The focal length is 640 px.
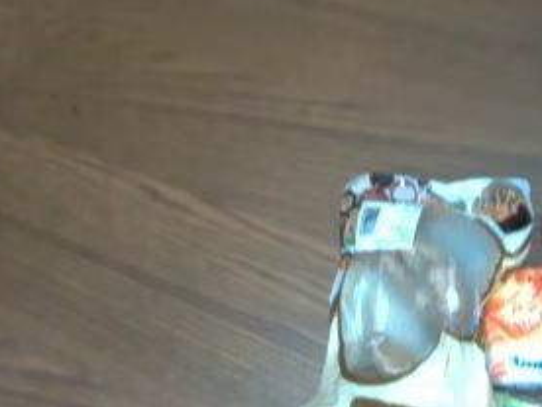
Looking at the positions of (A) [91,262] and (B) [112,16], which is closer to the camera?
(A) [91,262]

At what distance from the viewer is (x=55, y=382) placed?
1.655ft

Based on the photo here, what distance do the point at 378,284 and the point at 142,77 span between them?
0.971 feet

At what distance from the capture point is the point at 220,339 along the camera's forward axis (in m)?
0.486

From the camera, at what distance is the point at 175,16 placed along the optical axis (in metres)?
0.602

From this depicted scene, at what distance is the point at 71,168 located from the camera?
1.867ft

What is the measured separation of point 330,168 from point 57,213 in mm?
238

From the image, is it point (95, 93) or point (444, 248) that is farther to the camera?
point (95, 93)

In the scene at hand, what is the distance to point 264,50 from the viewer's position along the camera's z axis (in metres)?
0.567

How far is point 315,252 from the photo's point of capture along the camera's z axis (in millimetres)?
492

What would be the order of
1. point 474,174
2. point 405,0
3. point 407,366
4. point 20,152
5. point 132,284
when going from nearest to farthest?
point 407,366
point 474,174
point 132,284
point 405,0
point 20,152

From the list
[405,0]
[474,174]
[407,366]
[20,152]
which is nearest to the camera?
[407,366]

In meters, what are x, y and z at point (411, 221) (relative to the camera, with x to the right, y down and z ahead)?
(0.098, 0.012, 0.442)

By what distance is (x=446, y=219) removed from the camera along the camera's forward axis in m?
0.431

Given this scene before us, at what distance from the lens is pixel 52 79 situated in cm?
60.9

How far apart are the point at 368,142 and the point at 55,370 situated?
303 mm

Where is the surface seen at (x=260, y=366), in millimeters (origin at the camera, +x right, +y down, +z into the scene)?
(-7, 118, 473)

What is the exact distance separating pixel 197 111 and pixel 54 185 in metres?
0.142

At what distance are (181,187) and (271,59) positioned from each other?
0.456 feet

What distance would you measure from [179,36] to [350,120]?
0.189 m

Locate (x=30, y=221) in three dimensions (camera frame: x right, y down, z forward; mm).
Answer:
(-207, 14, 560)

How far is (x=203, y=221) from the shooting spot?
20.58 inches

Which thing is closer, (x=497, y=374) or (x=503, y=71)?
(x=497, y=374)
